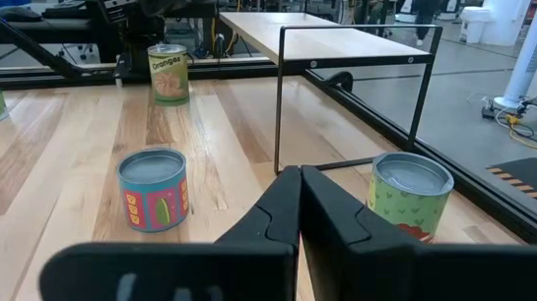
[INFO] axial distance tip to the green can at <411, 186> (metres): 0.137
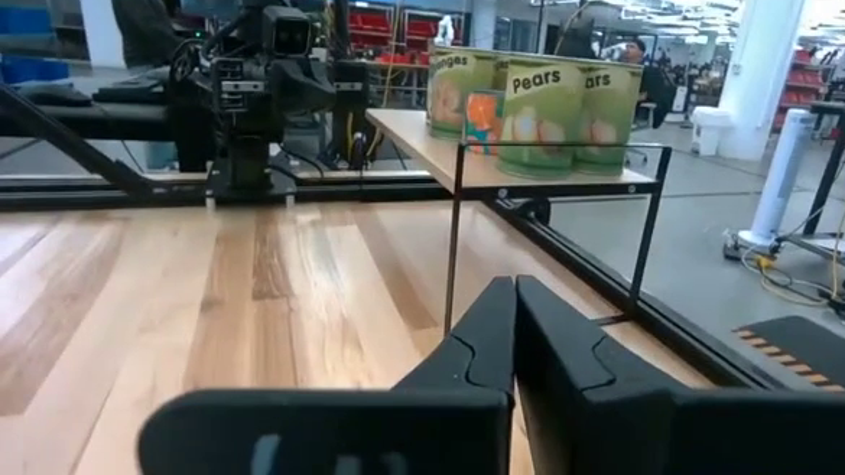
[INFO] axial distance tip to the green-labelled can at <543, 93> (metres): 0.286
